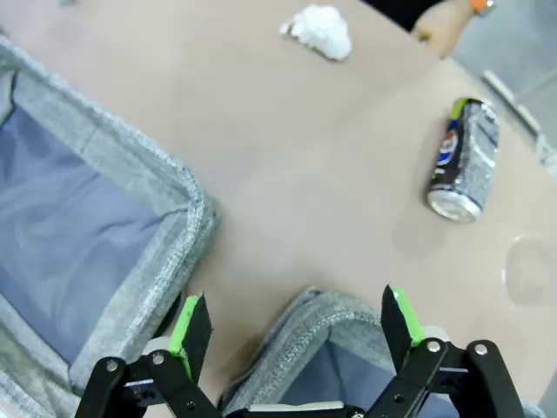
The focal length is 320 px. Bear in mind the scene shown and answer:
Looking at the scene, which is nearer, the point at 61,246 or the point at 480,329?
the point at 61,246

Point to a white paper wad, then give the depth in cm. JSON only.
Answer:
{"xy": [318, 30], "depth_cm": 25.2}

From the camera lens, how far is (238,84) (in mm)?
264

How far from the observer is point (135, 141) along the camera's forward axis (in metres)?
0.168

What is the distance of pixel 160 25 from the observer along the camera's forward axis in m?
0.263

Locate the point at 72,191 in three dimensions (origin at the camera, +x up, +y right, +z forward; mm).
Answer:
(22, -172, 231)

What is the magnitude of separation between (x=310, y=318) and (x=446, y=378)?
0.337 feet

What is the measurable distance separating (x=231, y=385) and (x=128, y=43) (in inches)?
12.83

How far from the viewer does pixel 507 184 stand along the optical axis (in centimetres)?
28.7

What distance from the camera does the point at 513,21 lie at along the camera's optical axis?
1436mm

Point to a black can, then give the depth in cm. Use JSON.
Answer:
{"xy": [464, 157], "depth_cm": 23.5}

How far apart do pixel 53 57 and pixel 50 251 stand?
20.5 centimetres

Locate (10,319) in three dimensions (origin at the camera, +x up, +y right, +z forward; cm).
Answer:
(-9.3, -24.3, 20.6)

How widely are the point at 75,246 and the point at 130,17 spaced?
234 millimetres

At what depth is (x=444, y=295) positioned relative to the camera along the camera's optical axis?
26.3 centimetres

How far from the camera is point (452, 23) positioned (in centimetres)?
34.9

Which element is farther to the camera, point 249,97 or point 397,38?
point 397,38

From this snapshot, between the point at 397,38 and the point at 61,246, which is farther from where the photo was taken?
the point at 397,38

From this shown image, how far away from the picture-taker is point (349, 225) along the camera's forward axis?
26.0 cm
